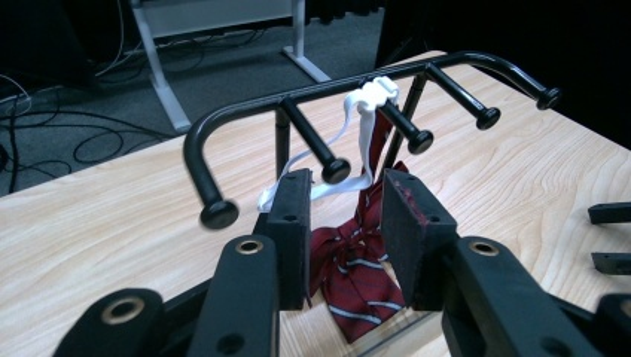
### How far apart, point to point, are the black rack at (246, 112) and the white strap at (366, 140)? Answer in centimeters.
about 6.6 cm

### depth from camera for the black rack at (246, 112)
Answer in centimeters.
about 14.5 cm

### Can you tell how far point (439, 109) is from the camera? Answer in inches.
about 19.2 in

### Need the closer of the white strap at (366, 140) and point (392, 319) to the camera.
the white strap at (366, 140)

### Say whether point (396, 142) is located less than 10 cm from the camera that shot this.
no

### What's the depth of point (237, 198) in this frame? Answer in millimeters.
about 348 mm

